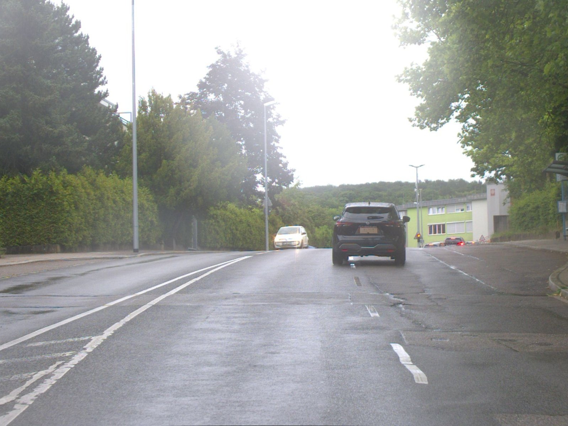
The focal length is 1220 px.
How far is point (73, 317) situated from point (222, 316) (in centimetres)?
199

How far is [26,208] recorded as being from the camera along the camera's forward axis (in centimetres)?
4436

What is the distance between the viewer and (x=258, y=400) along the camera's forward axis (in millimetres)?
9372

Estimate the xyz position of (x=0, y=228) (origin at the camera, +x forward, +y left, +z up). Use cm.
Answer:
(3663, 858, -46)

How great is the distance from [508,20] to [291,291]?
803 centimetres

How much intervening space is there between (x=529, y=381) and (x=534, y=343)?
295 centimetres

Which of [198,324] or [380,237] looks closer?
[198,324]

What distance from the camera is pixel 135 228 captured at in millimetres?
54938

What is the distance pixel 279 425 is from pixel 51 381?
292cm

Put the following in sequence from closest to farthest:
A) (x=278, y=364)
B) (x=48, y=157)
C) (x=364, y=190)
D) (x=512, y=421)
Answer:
(x=512, y=421) < (x=278, y=364) < (x=364, y=190) < (x=48, y=157)

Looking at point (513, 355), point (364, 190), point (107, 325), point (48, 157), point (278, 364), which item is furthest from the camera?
point (48, 157)

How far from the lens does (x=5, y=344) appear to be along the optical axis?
520 inches

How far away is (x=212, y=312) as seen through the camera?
1716 centimetres

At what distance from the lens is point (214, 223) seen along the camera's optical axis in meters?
72.9

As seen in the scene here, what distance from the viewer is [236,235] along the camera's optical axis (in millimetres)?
78563

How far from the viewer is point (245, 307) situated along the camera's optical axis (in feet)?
58.2

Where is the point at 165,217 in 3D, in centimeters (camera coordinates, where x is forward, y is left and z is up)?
(6064, 590, -20)

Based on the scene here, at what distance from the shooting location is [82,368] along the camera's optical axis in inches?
441

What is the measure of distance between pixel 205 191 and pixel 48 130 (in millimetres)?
15963

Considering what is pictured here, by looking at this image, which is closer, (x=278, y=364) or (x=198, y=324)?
(x=278, y=364)

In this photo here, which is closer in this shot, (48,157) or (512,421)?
(512,421)

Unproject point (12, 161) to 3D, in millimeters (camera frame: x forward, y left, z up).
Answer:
(46889, 10517, 1969)

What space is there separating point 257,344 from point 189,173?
48.4m
